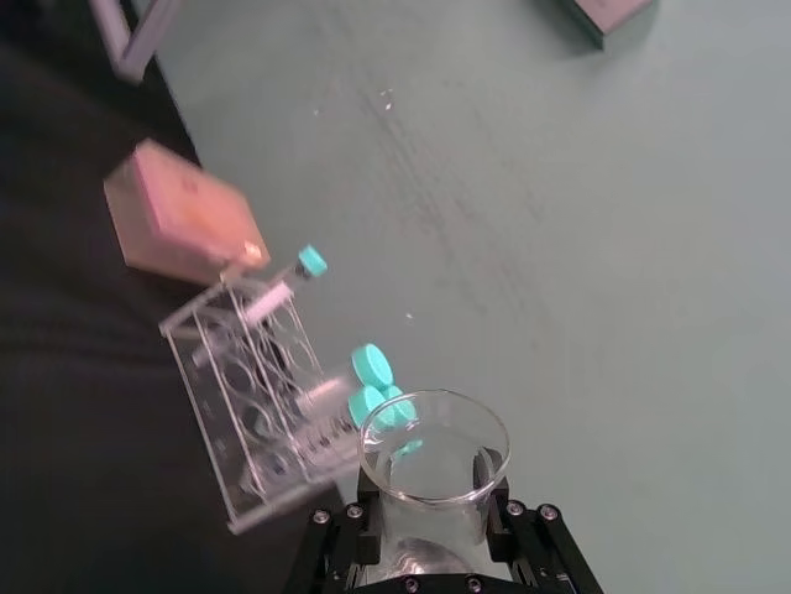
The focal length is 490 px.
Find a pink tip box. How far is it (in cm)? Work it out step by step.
Location: (186, 225)
Edges: (158, 145), (205, 283)
Size in pixels = sqrt((205 - 158)^2 + (283 - 145)^2) = 146 px
Real size: about 11.9 cm
Depth = focal length * real size / size in pixels = 490 * 11.9 / 146 = 39.9 cm
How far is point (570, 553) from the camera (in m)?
0.118
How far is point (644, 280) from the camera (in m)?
0.622
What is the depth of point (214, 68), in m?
0.973
